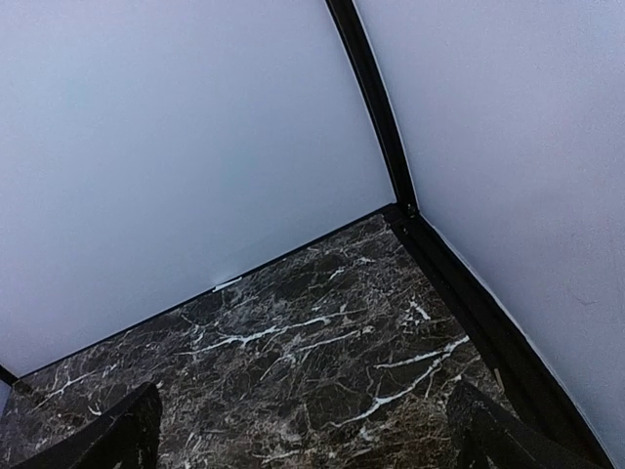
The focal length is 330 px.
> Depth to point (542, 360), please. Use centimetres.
About 29.4 centimetres
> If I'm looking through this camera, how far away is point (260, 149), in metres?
About 0.518 metres
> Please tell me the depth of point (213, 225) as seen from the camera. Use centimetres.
About 57.1 centimetres
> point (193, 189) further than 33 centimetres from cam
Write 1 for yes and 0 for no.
1
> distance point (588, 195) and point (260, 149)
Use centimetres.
About 45.0 centimetres
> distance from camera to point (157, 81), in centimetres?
About 42.7 centimetres
